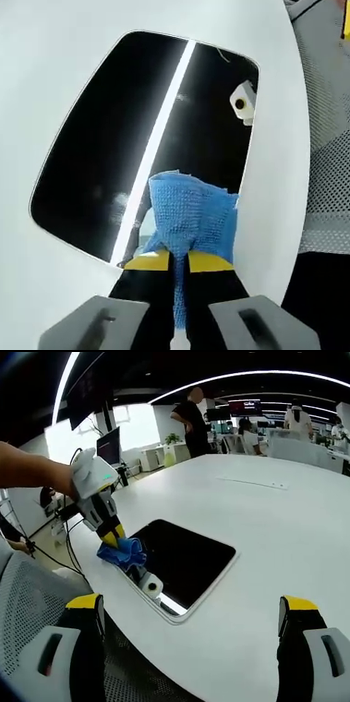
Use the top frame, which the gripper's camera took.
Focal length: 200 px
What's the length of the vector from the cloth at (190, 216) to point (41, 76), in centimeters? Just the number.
23.4
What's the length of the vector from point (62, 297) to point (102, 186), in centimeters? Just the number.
10.8
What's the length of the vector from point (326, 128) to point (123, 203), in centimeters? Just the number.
22.9
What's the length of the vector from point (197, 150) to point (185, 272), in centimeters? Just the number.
9.5
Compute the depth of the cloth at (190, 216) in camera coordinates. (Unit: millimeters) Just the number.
119
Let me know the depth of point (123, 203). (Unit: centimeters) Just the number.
14.5
